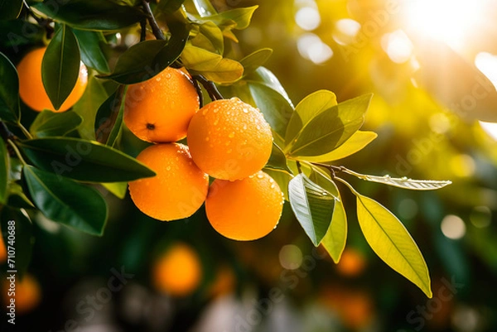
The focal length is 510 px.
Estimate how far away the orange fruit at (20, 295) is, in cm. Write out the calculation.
Edges: (2, 293), (41, 293)
Actual size ≈ 11.5 cm
Size in the image = 41 - 2 = 39 px
Depth = focal length * actual size / size in the image = 510 * 11.5 / 39 = 150.4 cm
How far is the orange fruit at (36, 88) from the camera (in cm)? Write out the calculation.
Edges: (18, 79), (87, 79)
Actual size ≈ 10.4 cm
Size in the image = 87 - 18 = 69 px
Depth = focal length * actual size / size in the image = 510 * 10.4 / 69 = 76.9 cm
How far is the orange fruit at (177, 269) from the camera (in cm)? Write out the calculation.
Edges: (177, 243), (177, 295)
Actual size ≈ 15.7 cm
Size in the image = 295 - 243 = 52 px
Depth = focal length * actual size / size in the image = 510 * 15.7 / 52 = 154.0 cm
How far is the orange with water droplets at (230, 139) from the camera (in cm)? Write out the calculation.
Edges: (186, 138), (273, 138)
Actual size ≈ 9.2 cm
Size in the image = 273 - 186 = 87 px
Depth = focal length * actual size / size in the image = 510 * 9.2 / 87 = 53.9 cm
